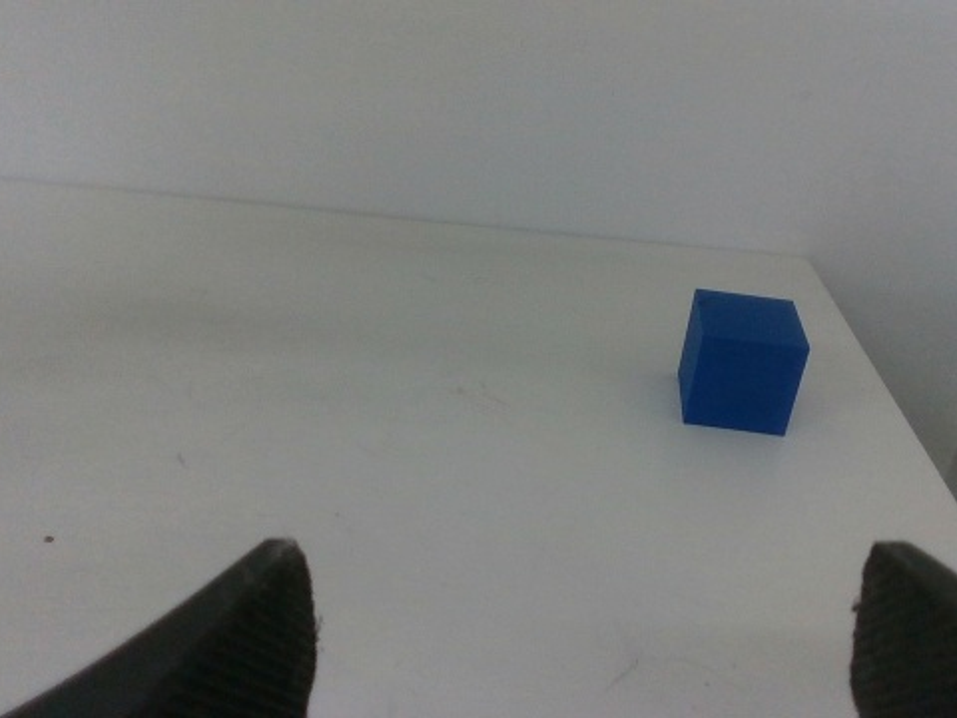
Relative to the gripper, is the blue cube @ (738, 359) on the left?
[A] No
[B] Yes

A

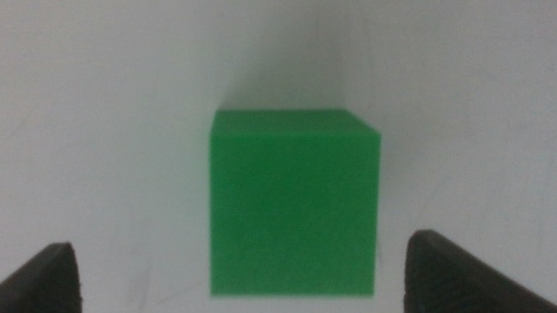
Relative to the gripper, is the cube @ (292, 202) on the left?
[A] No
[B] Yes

A

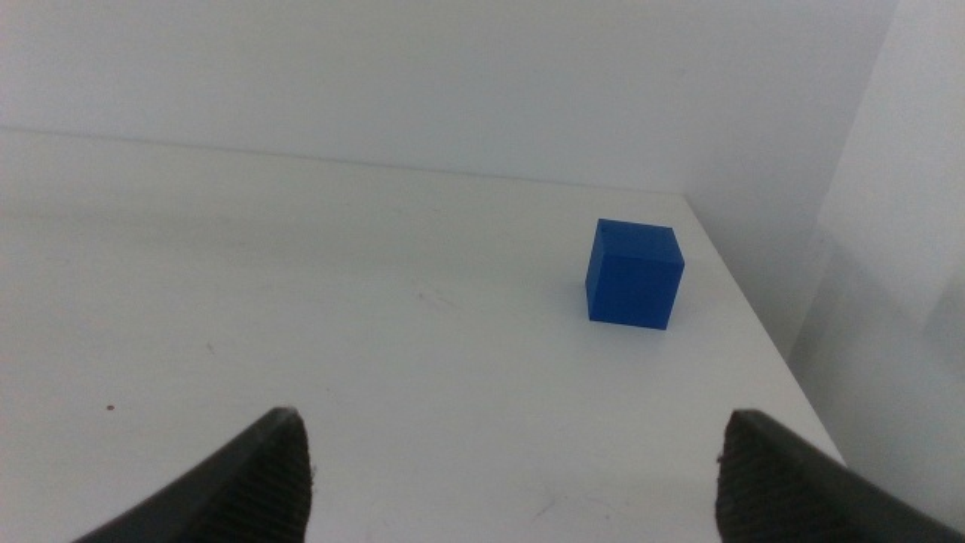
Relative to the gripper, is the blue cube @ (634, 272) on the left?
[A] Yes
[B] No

B

